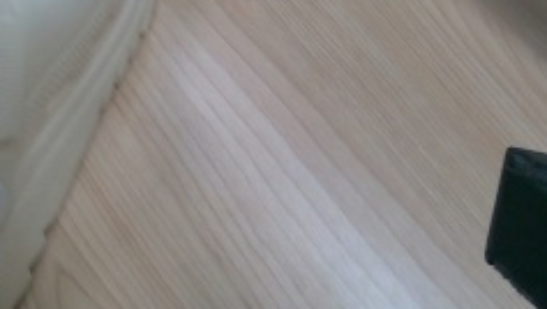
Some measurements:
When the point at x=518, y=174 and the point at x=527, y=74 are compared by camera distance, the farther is the point at x=527, y=74.
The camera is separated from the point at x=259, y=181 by 22 cm.
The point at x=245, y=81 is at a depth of 24 cm.
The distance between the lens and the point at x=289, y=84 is 24 cm.
